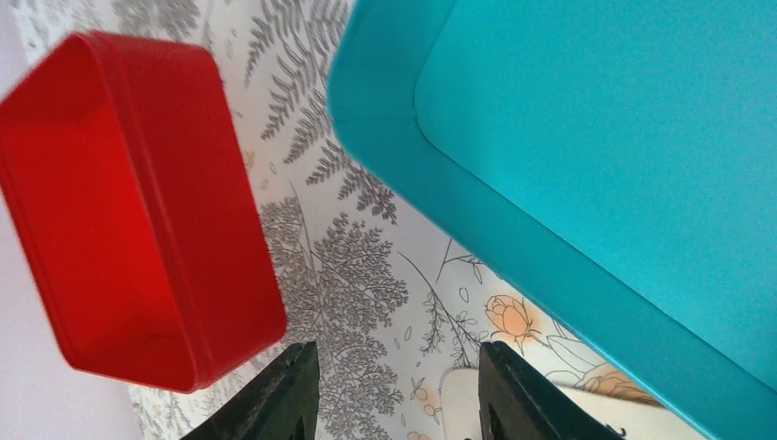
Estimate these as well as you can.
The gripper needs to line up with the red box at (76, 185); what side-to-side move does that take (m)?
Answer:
0.237 meters to the left
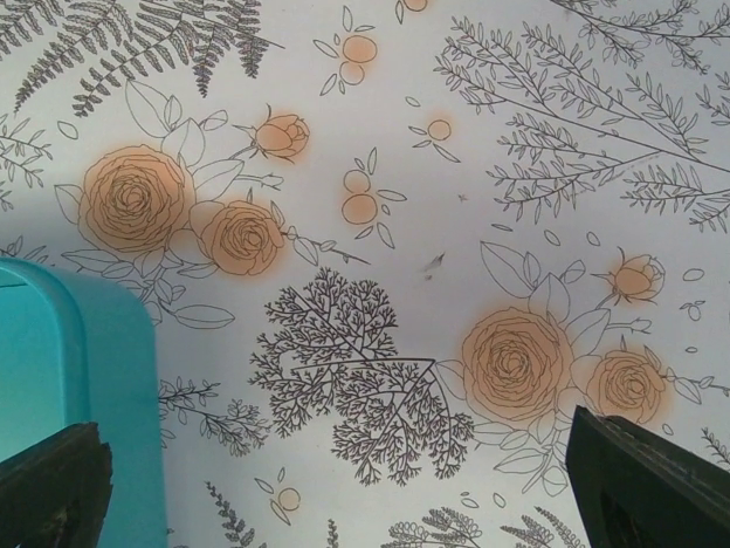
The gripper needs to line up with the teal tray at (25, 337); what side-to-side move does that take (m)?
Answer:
0.110 meters to the left
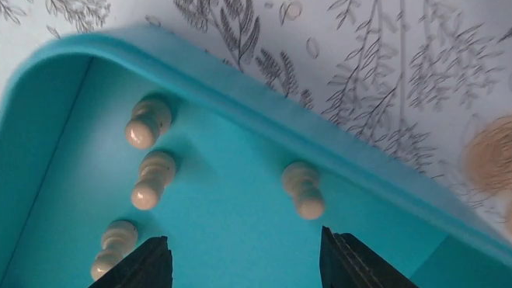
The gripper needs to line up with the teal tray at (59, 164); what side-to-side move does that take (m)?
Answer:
0.085 meters to the left
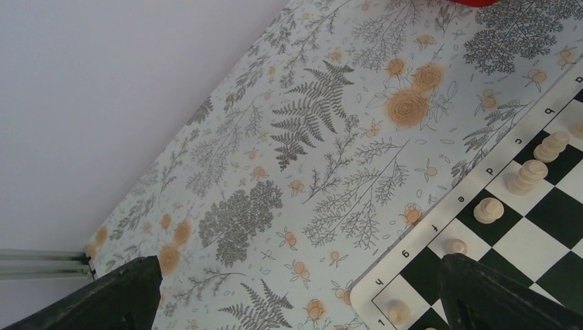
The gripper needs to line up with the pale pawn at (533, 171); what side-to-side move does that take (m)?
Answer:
0.178 meters to the right
